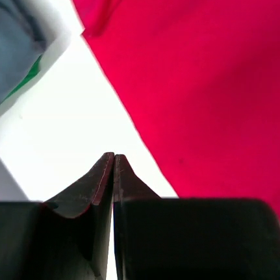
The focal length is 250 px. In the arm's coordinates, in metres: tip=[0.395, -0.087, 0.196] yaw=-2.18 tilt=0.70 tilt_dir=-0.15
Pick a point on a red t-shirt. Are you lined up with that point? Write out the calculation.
Red t-shirt: at (230, 78)
Where the gripper would land if it went straight down: (170, 106)
Gap right in the image ≈ 0.064 m
Gap up in the image ≈ 0.035 m
Image right, in the arm's axes = (cos(yaw), sin(yaw)) = (cos(-2.18), sin(-2.18)) = (-0.572, -0.820)
Image up, in the arm's axes = (-sin(yaw), cos(yaw)) = (0.820, -0.572)
Move = gap right × image right + gap up × image up = 0.064 × (-0.572, -0.820) + 0.035 × (0.820, -0.572) = (-0.008, -0.072) m
Goal = tip + move = (0.395, -0.087) + (-0.008, -0.072) = (0.387, -0.159) m
Length of the move = √((-0.008)² + (-0.072)²) = 0.072 m
Lined up (within 0.02 m)? 0.072 ≥ 0.02, so no
